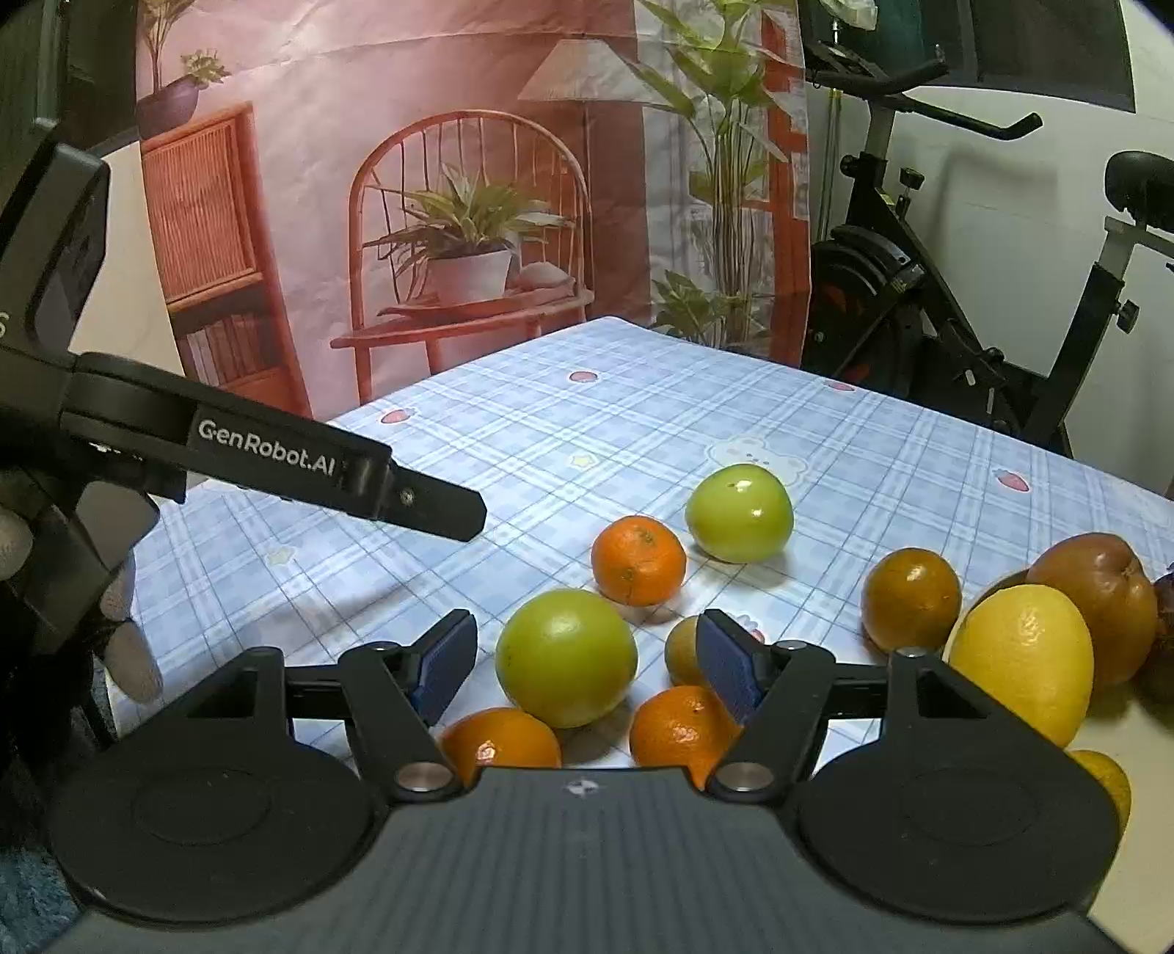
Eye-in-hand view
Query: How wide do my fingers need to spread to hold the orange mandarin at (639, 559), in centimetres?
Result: 3.9 cm
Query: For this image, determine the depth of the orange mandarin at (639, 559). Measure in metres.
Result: 0.211 m
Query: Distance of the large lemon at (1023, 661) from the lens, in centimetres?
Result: 11.7 cm
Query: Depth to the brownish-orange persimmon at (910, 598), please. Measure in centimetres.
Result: 17.1 cm
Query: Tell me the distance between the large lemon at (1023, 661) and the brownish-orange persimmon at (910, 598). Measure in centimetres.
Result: 5.6 cm
